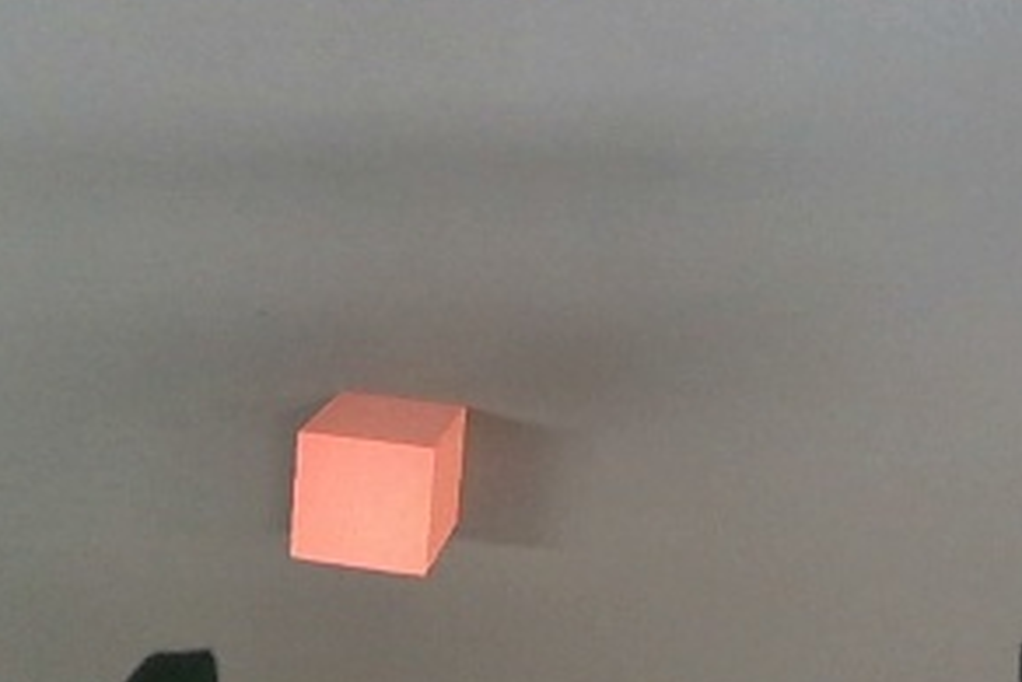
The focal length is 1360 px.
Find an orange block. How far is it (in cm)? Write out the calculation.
Location: (383, 484)
Opposite edges: (369, 572), (387, 395)
Size in pixels = √((387 − 369)² + (572 − 395)²) = 178 px
Real size ≈ 8.1 cm
Depth = focal length × real size / size in pixels = 1360 × 8.1 / 178 = 61.9 cm
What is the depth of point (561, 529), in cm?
65.6
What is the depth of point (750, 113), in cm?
61.7
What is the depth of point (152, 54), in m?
0.63
